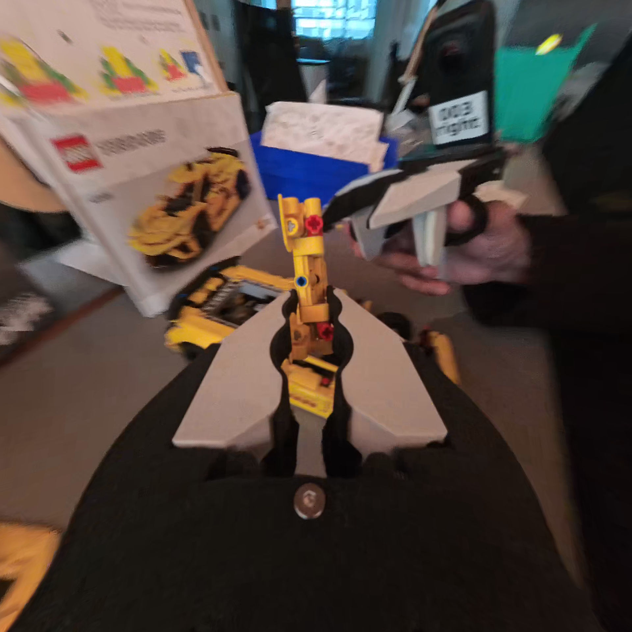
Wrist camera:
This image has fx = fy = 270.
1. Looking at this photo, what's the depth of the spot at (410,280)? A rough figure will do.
The camera is 10 inches from the spot at (410,280).
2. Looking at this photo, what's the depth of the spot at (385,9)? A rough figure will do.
The camera is 188 inches from the spot at (385,9).
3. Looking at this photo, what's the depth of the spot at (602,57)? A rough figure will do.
The camera is 155 inches from the spot at (602,57).
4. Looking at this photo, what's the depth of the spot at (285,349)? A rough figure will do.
The camera is 4 inches from the spot at (285,349).
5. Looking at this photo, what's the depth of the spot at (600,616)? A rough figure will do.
The camera is 6 inches from the spot at (600,616).
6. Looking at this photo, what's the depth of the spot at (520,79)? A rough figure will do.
The camera is 37 inches from the spot at (520,79).
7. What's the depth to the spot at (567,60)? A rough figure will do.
The depth is 34 inches.
